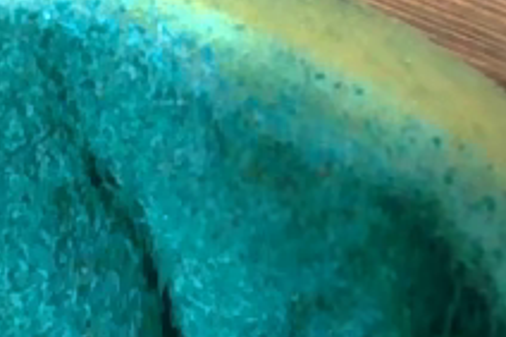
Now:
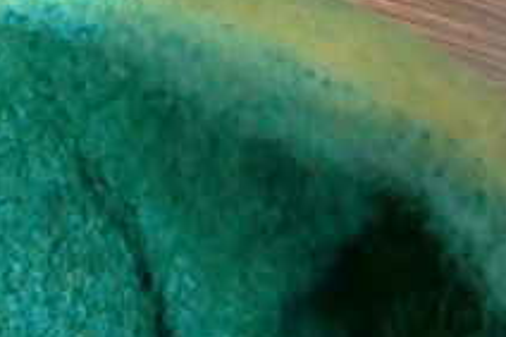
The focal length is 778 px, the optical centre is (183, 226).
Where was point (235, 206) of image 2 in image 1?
moved
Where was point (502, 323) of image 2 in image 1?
on the gripper
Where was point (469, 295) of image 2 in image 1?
on the gripper
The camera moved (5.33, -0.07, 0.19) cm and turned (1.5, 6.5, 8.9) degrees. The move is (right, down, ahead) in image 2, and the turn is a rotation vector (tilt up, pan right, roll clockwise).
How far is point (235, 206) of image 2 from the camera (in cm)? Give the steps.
In image 1: it moved, so can't triangulate
Depth ≈ 6.8 cm
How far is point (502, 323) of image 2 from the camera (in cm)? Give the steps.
In image 1: it moves with the camera, so can't triangulate
Depth ≈ 6.2 cm
